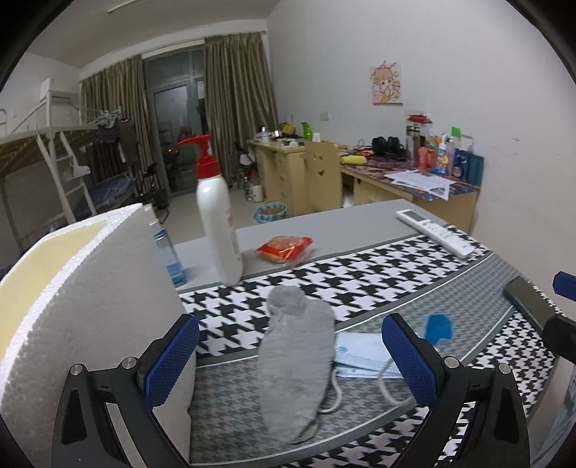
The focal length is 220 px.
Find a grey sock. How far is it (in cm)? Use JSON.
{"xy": [295, 360], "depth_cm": 18.9}
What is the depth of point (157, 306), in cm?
13.3
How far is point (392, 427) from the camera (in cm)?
12.4
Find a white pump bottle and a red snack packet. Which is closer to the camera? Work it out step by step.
White pump bottle: pixel (216, 216), depth ≈ 24.3 cm
Red snack packet: pixel (284, 248), depth ≈ 32.6 cm
Compare the depths: 24.3 < 32.6
Answer: white pump bottle
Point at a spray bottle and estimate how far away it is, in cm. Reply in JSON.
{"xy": [169, 256], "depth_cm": 28.8}
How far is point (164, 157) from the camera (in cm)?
303.9
